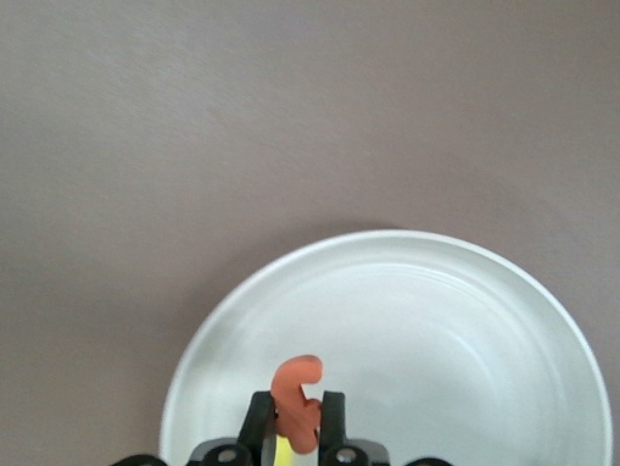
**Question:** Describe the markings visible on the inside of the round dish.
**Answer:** It has faint curved rings that follow the shape of its rim.

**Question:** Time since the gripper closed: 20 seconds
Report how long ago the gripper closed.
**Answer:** The gripper closed 20 seconds ago.

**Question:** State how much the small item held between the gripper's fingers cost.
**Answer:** I can't tell what it cost from the photo.

**Question:** What's the distance between the beige plate at [451, 345] and the surface at [364, 162]? In cm, please. Return JSON.
**Answer:** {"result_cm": 9.4}

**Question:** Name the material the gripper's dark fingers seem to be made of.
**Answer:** Probably black plastic

